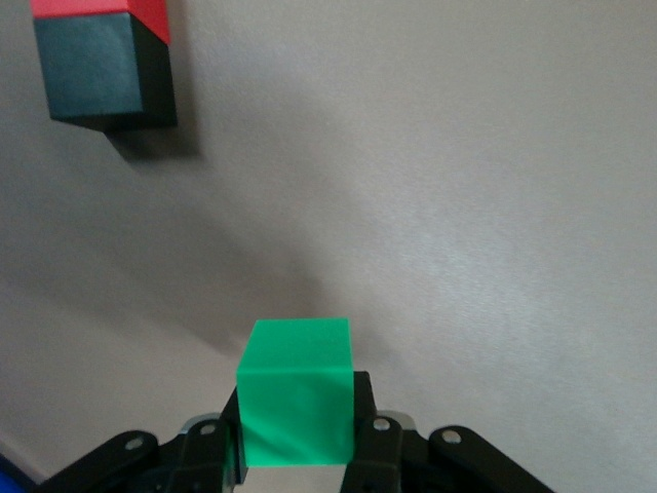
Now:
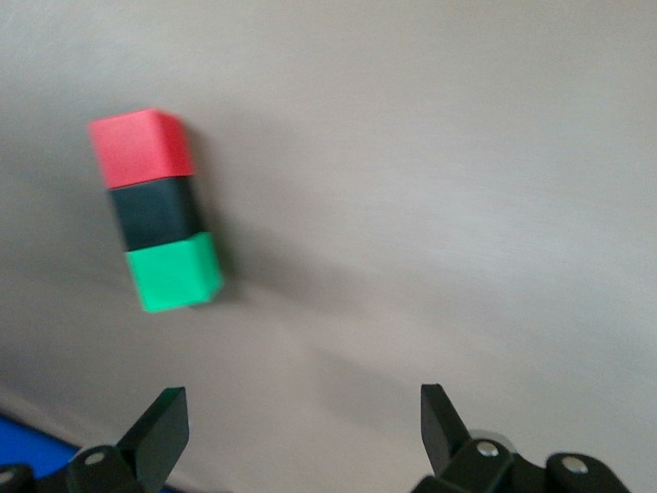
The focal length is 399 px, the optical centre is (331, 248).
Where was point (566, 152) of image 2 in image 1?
out of view
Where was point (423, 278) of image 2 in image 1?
[429, 282]
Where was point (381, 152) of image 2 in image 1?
[426, 98]
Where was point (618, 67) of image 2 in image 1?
out of view
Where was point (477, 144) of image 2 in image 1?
[551, 128]
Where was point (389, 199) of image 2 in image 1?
[418, 164]
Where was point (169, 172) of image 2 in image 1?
[132, 10]
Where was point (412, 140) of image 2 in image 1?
[471, 95]
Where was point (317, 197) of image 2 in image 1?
[326, 131]
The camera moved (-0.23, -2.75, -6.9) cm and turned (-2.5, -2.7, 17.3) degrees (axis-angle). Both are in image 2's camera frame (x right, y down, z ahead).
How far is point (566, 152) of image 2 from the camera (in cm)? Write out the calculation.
In image 1: out of view, so can't triangulate
Depth ≈ 24.2 cm
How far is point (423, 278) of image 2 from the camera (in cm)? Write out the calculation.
In image 1: (429, 282)
Lens distortion: small
Corrected for the turn = (429, 282) rotated by (2.5, 2.7, -17.3) degrees = (452, 231)
Shift in y = 231 − 278 = -47 px
Pixels from centre = 231 − 248 = -17 px
Depth = (focal length × move down − pixels from centre × move ahead) / shift = (399 × (-2.75) − (-17) × (-6.9)) / (-47) = (-1097.25 − 117.3) / (-47) = -1214.55 / (-47) = 25.8 cm
